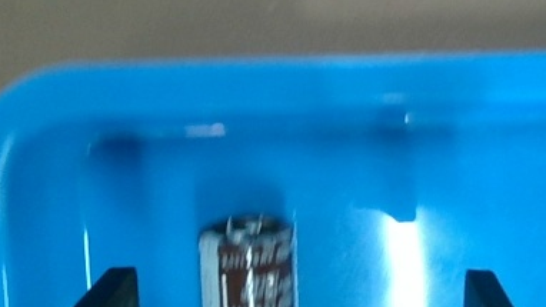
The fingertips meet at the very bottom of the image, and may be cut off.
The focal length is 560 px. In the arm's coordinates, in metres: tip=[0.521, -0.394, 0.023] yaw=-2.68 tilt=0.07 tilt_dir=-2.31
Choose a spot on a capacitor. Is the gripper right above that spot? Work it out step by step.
Capacitor: at (243, 250)
Going straight down, the gripper lands at: (301, 284)
Error right in the image ≈ -0.017 m
Error up in the image ≈ 0.016 m
Image right, in the arm's axes = (cos(yaw), sin(yaw)) = (cos(-2.68), sin(-2.68)) = (-0.895, -0.445)
Image up, in the arm's axes = (-sin(yaw), cos(yaw)) = (0.445, -0.895)
Move = error right × image right + error up × image up = -0.017 × (-0.895, -0.445) + 0.016 × (0.445, -0.895) = (0.022, -0.007) m
Goal = tip + move = (0.521, -0.394) + (0.022, -0.007) = (0.543, -0.401) m
Distance to move = √(0.022² + (-0.007)²) = 0.023 m
Lined up (within 0.02 m)? 0.023 ≥ 0.02, so no
